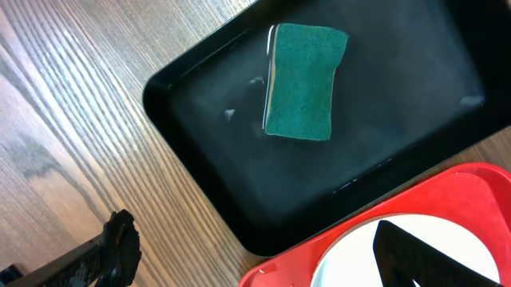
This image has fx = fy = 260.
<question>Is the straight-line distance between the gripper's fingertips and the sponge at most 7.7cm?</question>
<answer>no</answer>
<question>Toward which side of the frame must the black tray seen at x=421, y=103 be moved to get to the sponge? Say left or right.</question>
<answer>left</answer>
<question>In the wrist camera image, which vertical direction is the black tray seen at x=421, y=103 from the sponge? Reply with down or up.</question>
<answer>down</answer>
